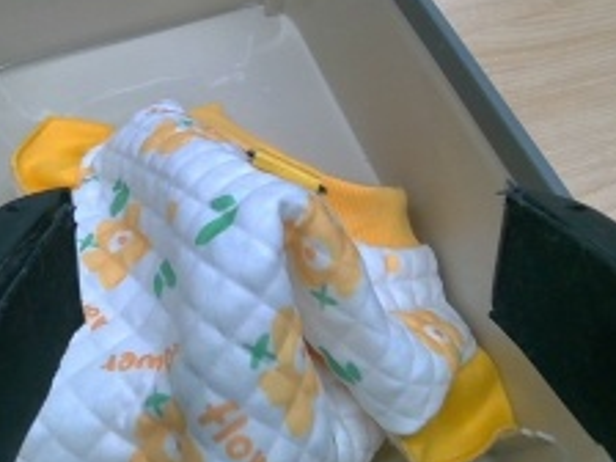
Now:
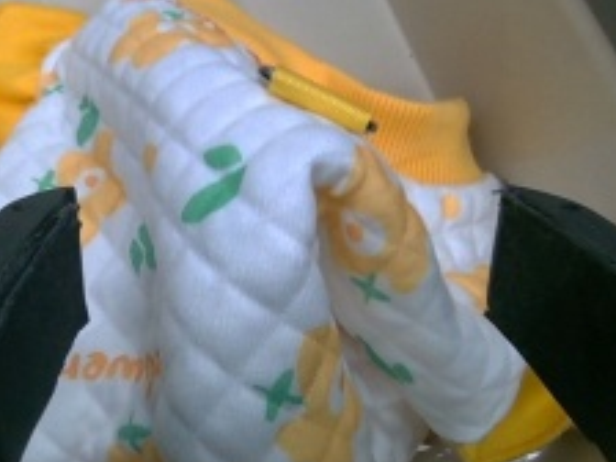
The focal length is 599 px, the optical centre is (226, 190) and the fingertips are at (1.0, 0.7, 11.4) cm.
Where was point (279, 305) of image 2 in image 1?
[260, 290]
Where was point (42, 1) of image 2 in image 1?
[79, 117]
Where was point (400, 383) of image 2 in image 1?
[351, 384]
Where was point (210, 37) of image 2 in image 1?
[213, 136]
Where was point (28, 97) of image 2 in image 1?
[70, 185]
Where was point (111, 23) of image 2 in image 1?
[140, 128]
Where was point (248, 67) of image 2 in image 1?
[239, 152]
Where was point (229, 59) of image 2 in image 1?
[226, 147]
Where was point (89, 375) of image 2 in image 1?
[122, 367]
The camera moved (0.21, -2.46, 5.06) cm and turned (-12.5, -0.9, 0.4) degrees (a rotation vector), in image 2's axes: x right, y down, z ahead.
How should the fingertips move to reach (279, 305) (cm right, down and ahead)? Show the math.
In image 1: (260, 290)
Lens distortion: small
Corrected for the turn = (260, 290) rotated by (12.5, 0.9, -0.4) degrees = (269, 158)
Shift in y = 158 - 305 = -147 px
Pixels from centre = 158 - 190 = -32 px
Depth = (focal length × move down - pixels from centre × move ahead) / shift = (599 × (-2.46) - (-32) × 5.06) / (-147) = (-1473.54 - (-161.92)) / (-147) = -1311.62 / (-147) = 8.9 cm
Right of the camera = (x - centre x) × depth / focal length = (279 - 226) × 8.9 / 599 = 0.8 cm
Down from the camera = (y - centre y) × depth / focal length = (305 - 190) × 8.9 / 599 = 1.7 cm
Offset = (right, down, depth) - fingertips = (0.8, 1.7, 8.9) - (1.0, 0.7, 11.4) = (-0.2, 1.0, -2.5) cm
Would closing now pinch that exact spot? maybe
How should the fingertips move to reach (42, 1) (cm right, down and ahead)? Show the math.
In image 1: (79, 117)
Lens distortion: small
Corrected for the turn = (79, 117) rotated by (12.5, 0.9, -0.4) degrees = (81, -20)
Shift in x = 81 - 42 = 39 px
Pixels from centre = 81 - 226 = -145 px
Depth = (focal length × move right - pixels from centre × move ahead) / shift = (599 × 0.21 - (-145) × 5.06) / 39 = (125.79 - (-733.7)) / 39 = 859.49 / 39 = 22.0 cm
Right of the camera = (x - centre x) × depth / focal length = (42 - 226) × 22.0 / 599 = -6.8 cm
Down from the camera = (y - centre y) × depth / focal length = (1 - 190) × 22.0 / 599 = -6.9 cm
Offset = (right, down, depth) - fingertips = (-6.8, -6.9, 22.0) - (1.0, 0.7, 11.4) = (-7.8, -7.6, 10.6) cm
Would closing now pinch that exact spot? no
